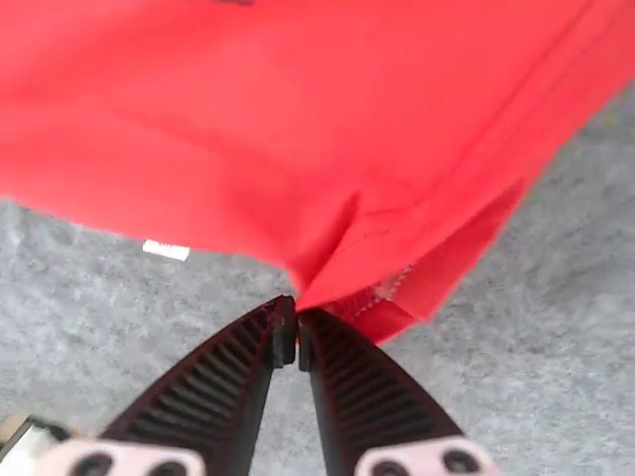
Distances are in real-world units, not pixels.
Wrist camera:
1. What distance separates point column 170, row 144 from point column 409, row 402? Tell me briefly.
My estimate is 0.096 m.
2. Can you see whether point column 170, row 144 or point column 398, row 54 is farther from the camera? Tell me briefly.
Point column 170, row 144 is the farther one.
3. Does the camera see point column 542, row 302 from a shorter distance than point column 219, row 370?
No.
4. Which lies at a shorter distance from the camera: point column 64, row 457 or point column 543, row 387? Tell me briefly.
Point column 64, row 457 is the nearer one.
5. How much distance separates the camera from point column 409, row 402? Tell me briefly.
About 0.090 m from the camera.
6. How far is it from point column 64, row 457 over to point column 542, row 302? Tell me briefly.
The distance is about 0.132 m.
